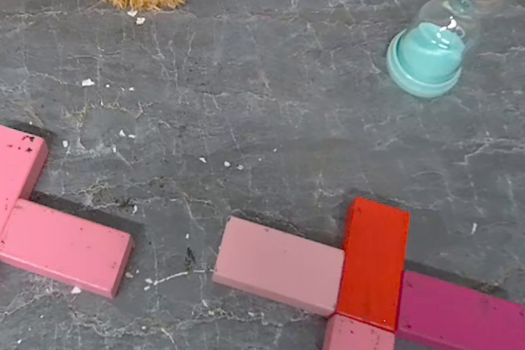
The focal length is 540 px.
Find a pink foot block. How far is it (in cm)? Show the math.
Position in the image: (284, 267)
Edges: (219, 248), (339, 284)
Apparent size = √((339 − 219)² + (284 − 248)²) = 125 px
True size ≈ 6.0 cm
Distance from the camera = focal length × true size ÷ apparent size = 540 × 6.0 ÷ 125 = 25.9 cm
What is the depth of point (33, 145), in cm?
28.0
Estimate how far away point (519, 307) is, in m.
0.258
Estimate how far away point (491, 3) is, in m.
0.258
